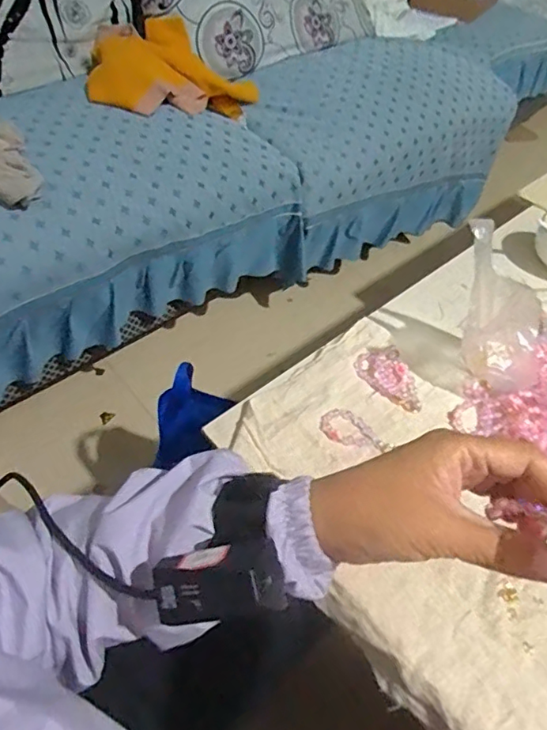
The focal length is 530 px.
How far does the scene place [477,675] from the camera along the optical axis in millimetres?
492

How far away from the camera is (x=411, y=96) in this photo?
1.42 metres

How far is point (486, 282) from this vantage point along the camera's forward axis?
0.60 m

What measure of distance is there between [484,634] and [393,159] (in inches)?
44.79

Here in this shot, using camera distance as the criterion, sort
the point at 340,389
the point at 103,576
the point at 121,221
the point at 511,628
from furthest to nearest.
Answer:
1. the point at 121,221
2. the point at 340,389
3. the point at 511,628
4. the point at 103,576

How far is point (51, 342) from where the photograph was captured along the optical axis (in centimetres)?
102.7

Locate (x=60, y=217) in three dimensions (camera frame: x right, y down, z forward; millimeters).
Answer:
(-392, -271, 927)

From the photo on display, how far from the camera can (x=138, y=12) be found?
4.098 feet

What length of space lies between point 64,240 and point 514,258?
2.612 ft

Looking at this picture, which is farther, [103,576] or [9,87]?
[9,87]

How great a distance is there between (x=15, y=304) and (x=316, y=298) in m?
0.89

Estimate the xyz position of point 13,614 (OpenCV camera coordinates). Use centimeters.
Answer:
(-14.9, 14.1, 30.8)

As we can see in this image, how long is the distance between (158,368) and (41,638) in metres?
1.04

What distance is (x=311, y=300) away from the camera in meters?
1.56

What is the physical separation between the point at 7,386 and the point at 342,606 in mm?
799

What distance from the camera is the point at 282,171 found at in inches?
47.32

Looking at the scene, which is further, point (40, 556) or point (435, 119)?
point (435, 119)

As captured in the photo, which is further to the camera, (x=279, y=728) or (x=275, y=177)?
(x=275, y=177)

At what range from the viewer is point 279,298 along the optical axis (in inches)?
59.44

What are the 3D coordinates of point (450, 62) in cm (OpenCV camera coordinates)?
(53.5, -91.9, 154.6)

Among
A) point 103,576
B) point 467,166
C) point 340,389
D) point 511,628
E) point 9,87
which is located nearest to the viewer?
point 103,576

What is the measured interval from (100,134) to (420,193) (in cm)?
92.7

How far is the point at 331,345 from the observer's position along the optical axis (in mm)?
702
